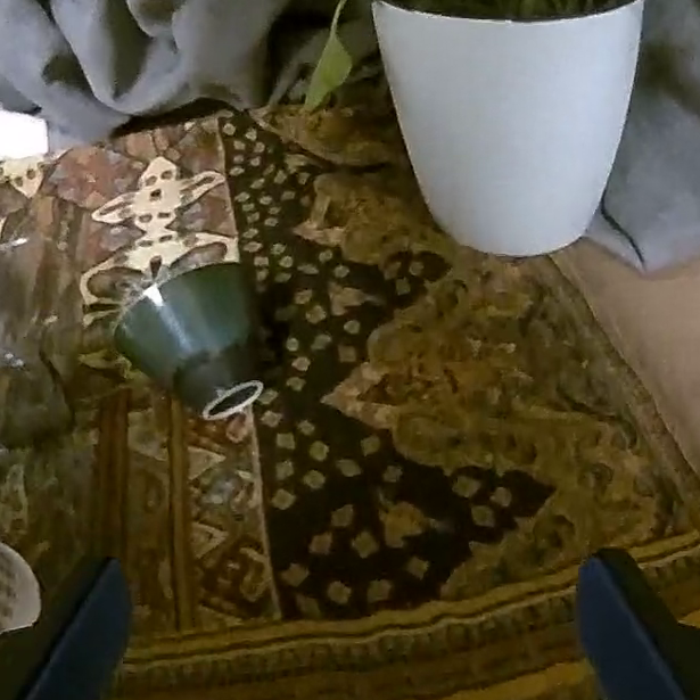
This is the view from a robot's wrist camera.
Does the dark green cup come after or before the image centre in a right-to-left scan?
after
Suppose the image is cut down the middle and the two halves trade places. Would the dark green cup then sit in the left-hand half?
no
